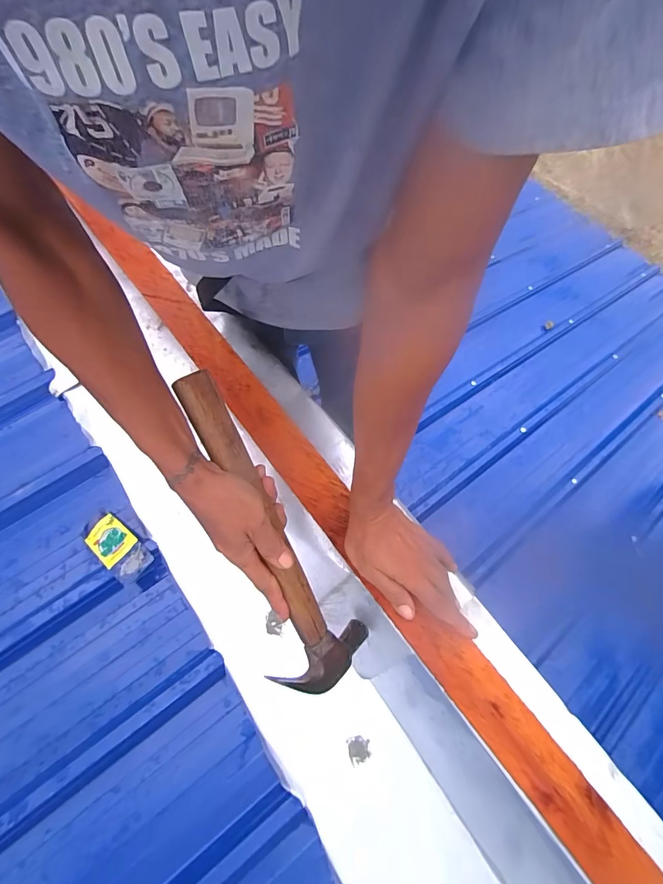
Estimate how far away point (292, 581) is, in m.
0.385
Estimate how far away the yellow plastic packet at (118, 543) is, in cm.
77.4
